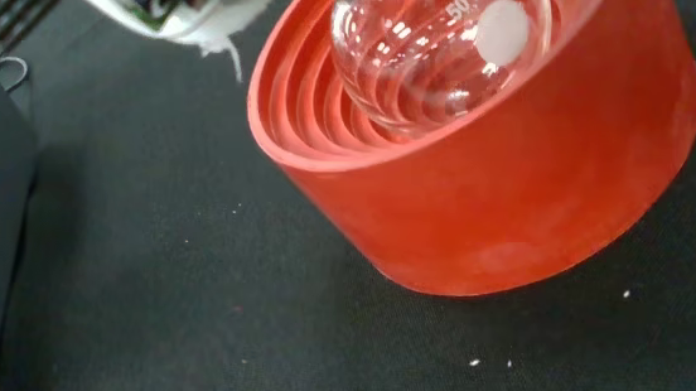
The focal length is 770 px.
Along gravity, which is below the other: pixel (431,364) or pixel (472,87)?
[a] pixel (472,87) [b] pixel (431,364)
b

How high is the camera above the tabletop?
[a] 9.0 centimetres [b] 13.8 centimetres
b

